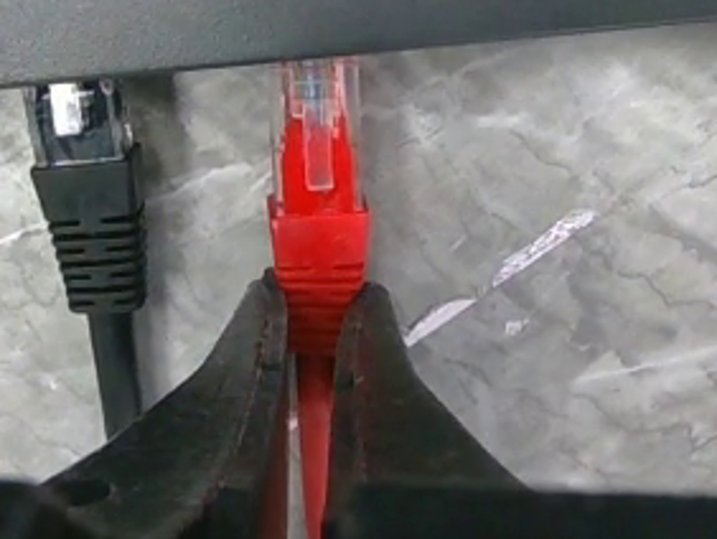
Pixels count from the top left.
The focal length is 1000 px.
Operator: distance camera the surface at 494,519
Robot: That's 34 mm.
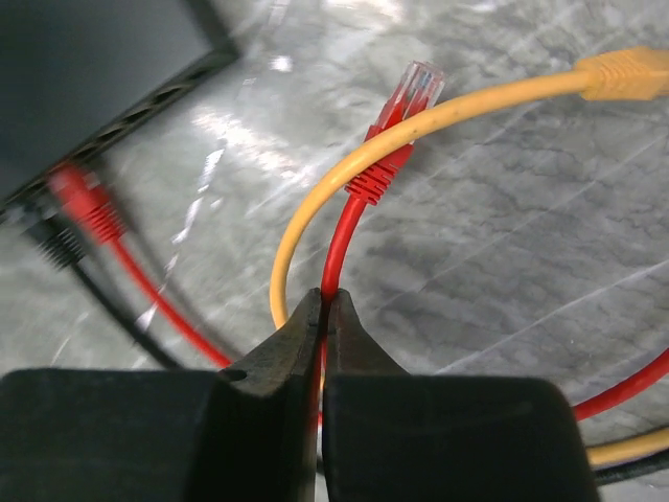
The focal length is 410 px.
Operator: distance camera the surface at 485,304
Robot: That's 167 mm.
